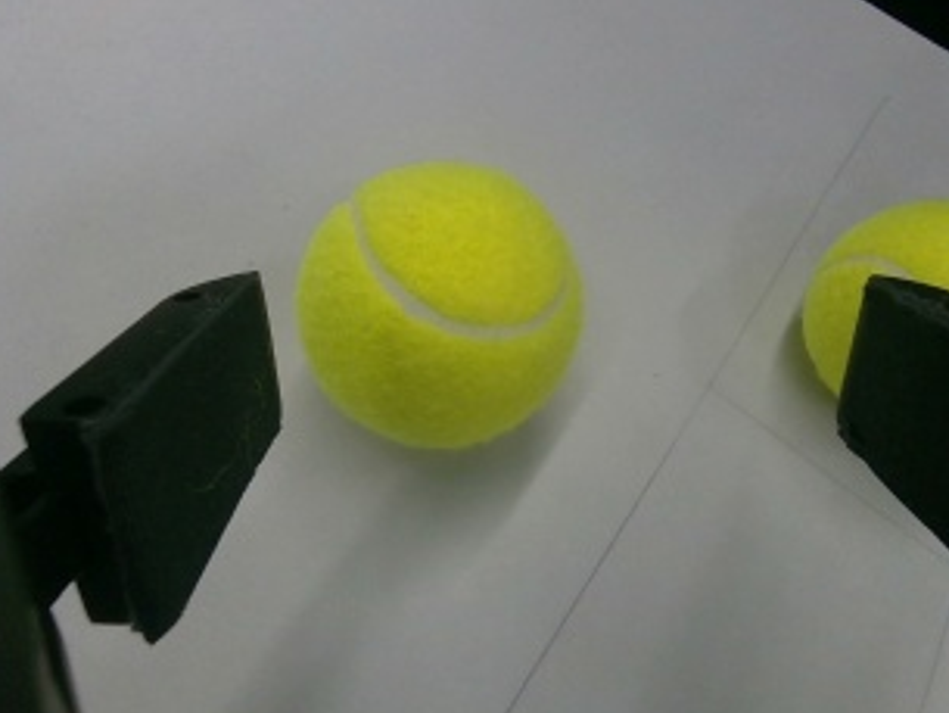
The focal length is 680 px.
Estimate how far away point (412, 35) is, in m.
0.249
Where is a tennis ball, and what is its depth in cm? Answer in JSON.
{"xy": [437, 281], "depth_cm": 13.1}
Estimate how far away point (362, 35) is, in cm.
24.4
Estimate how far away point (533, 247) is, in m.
0.141
